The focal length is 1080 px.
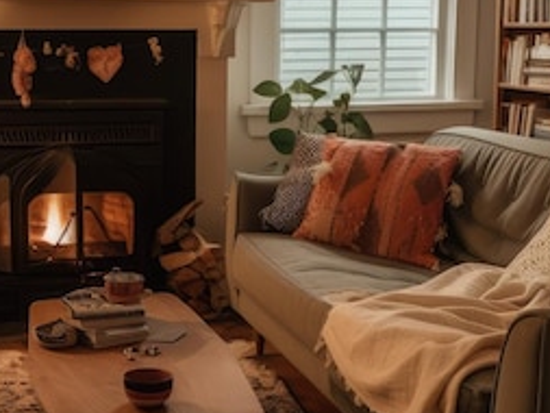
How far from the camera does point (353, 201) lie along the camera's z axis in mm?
3780

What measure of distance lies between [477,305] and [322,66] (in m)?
2.74

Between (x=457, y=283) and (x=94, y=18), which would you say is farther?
(x=94, y=18)

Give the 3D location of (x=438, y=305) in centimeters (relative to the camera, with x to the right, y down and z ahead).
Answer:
(41, 25, 279)

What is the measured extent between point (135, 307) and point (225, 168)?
1.91m

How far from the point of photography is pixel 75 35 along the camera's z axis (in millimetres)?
4423

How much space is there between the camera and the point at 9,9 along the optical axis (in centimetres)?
434

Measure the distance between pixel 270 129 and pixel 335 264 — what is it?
1785 mm

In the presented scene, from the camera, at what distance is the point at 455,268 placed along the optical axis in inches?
132

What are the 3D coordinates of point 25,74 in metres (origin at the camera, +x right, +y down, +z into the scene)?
(-1.01, -0.53, 4.29)

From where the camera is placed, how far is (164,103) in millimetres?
4543

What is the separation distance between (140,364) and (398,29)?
3173 millimetres

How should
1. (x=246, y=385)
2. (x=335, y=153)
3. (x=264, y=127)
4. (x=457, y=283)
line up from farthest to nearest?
(x=264, y=127), (x=335, y=153), (x=457, y=283), (x=246, y=385)

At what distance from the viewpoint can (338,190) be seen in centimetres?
383

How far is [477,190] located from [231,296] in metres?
1.01

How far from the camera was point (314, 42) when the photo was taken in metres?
5.31

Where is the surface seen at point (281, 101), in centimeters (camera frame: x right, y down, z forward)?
(3, -49, 501)

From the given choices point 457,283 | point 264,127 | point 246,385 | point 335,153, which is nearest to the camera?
point 246,385

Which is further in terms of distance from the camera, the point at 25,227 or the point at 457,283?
the point at 25,227

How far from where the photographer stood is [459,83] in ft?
18.1

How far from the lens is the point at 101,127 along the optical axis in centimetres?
446

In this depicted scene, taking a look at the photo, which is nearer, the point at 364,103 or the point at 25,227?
the point at 25,227

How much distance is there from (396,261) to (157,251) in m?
1.32
